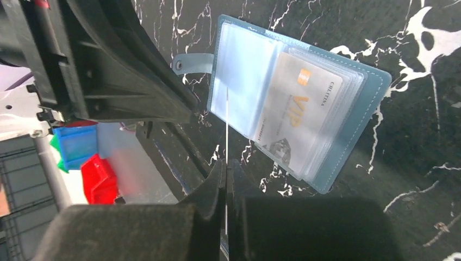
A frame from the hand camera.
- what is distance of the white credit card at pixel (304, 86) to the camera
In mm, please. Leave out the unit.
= 172
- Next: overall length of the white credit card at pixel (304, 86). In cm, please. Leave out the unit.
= 8.4
